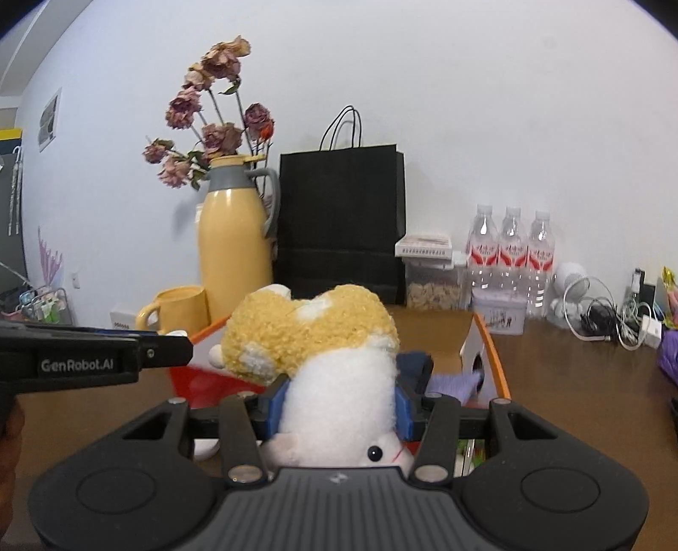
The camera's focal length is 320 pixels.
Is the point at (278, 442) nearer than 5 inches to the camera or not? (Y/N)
Y

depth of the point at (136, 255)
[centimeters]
98.7 centimeters

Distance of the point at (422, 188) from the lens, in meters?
0.638 meters

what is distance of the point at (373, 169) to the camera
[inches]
21.8 inches

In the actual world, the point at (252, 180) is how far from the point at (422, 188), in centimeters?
34.4 centimeters

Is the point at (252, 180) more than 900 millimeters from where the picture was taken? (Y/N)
N

